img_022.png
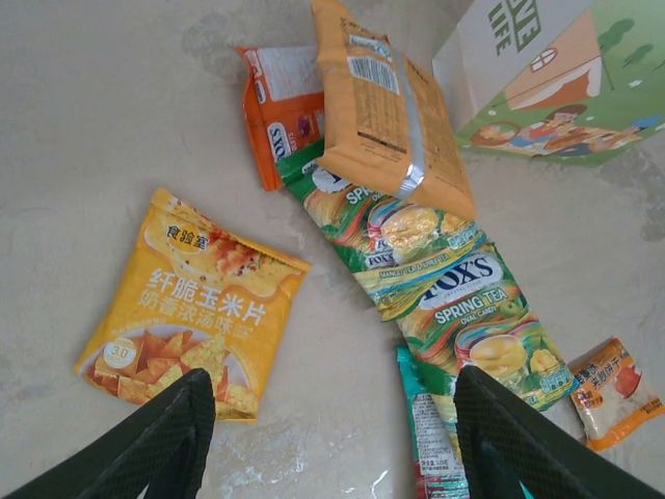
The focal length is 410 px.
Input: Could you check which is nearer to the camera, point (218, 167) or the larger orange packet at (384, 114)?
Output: The larger orange packet at (384, 114) is nearer.
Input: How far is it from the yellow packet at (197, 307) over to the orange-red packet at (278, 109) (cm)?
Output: The distance is about 18.2 centimeters.
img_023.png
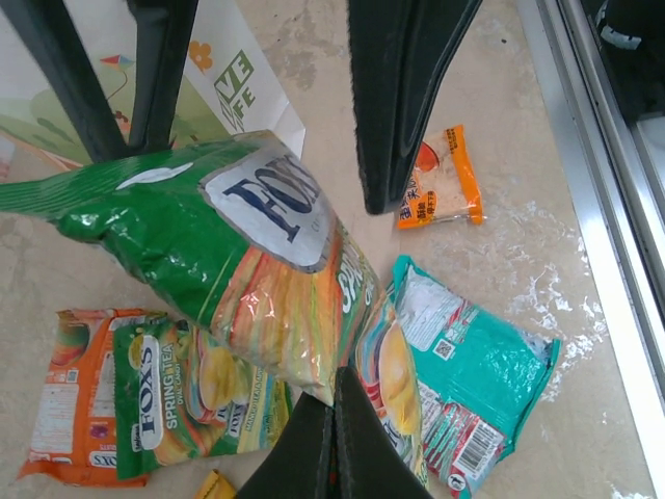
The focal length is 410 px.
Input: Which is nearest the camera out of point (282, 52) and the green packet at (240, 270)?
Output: It looks like the green packet at (240, 270) is nearer.
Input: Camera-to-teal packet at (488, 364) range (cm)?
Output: Its depth is about 28.8 centimeters.
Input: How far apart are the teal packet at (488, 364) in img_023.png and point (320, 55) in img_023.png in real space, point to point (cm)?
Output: roughly 39.1 centimeters
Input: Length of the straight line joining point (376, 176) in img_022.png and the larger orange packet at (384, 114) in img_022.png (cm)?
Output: Approximately 4.9 centimeters.
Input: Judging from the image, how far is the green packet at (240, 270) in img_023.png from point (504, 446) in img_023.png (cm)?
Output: Roughly 27.8 centimeters in a straight line.
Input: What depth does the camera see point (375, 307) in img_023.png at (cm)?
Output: 12.0 centimeters.
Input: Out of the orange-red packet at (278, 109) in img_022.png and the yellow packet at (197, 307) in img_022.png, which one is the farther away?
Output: Looks like the orange-red packet.
